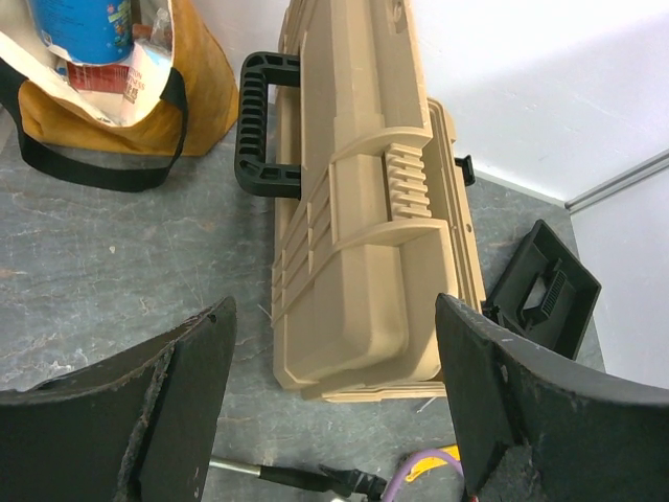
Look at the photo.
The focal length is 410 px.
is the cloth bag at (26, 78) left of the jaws Yes.
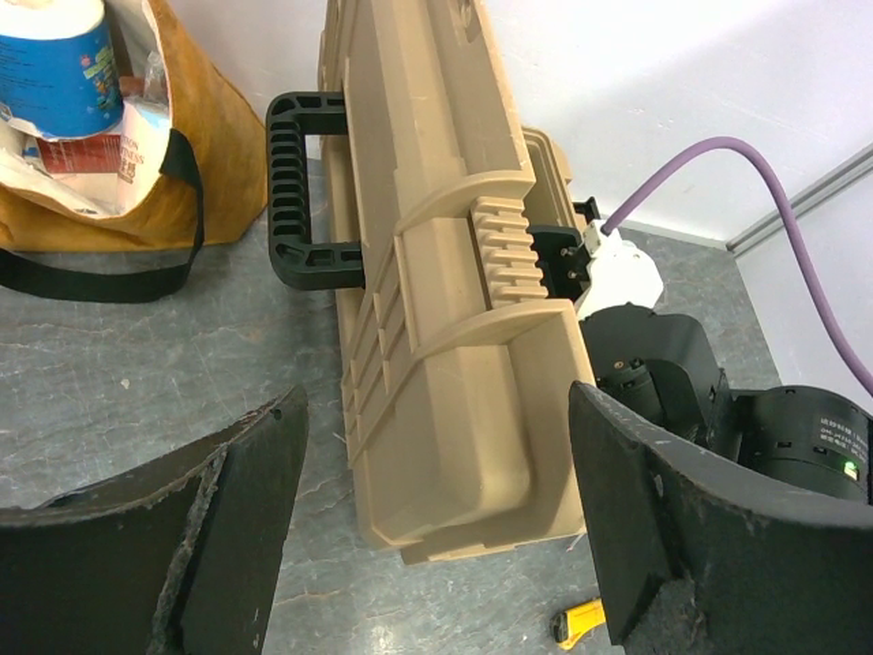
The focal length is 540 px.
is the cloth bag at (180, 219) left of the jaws Yes.
